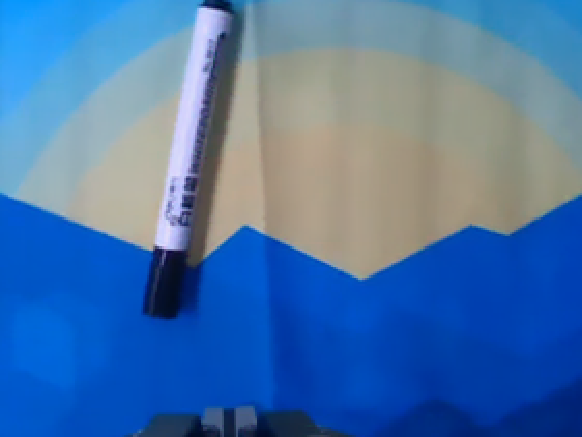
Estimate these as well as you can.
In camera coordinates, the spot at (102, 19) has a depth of 41.3 cm.
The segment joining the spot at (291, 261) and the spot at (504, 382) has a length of 11.2 cm.
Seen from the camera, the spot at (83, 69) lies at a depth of 41.4 cm.
